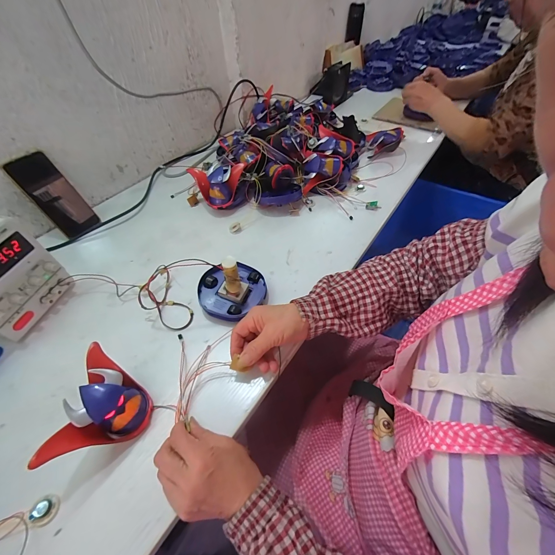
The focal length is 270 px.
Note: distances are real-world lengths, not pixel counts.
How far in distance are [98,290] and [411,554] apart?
22.81 inches

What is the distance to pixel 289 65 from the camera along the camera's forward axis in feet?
3.053

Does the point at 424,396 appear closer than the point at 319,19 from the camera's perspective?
Yes

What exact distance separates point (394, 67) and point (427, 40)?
504mm

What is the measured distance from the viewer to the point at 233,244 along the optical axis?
53.9 cm

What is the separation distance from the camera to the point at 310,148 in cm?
67.8

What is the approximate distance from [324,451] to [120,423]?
1.045 feet

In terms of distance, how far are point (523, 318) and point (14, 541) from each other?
0.519m

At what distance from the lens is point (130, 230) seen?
1.887ft

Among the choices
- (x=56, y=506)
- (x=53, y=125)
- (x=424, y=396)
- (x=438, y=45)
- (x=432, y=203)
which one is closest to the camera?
(x=424, y=396)

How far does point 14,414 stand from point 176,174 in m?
0.583

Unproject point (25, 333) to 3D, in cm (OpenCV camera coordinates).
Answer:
(-39.6, 8.8, 41.8)

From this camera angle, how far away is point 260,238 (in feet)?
1.817

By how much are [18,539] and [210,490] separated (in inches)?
8.34

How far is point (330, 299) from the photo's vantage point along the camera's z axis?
1.207 ft

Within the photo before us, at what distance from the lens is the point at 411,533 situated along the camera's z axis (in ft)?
0.962

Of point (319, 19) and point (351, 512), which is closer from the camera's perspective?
point (351, 512)

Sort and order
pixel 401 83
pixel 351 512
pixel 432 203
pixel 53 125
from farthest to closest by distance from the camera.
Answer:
pixel 401 83, pixel 432 203, pixel 53 125, pixel 351 512

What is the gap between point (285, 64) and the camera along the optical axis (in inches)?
35.78

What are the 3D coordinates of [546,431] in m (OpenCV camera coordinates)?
(0.147, 0.084, 0.146)

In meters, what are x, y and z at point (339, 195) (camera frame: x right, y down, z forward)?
(0.145, -0.194, 0.627)

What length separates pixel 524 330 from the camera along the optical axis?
192 millimetres

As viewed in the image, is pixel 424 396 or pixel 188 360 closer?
pixel 424 396
